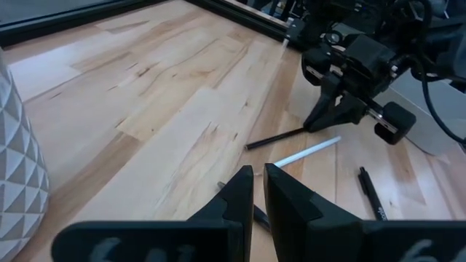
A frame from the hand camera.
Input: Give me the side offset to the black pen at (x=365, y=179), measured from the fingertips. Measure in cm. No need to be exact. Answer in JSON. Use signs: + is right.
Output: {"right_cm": 16}
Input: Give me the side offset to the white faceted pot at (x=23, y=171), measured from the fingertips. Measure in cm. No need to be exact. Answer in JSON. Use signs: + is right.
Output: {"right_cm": -13}
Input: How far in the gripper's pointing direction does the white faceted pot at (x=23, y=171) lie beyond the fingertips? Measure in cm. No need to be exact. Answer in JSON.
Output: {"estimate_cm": 2}
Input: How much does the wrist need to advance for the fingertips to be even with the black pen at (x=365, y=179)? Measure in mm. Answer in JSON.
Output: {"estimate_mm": 172}
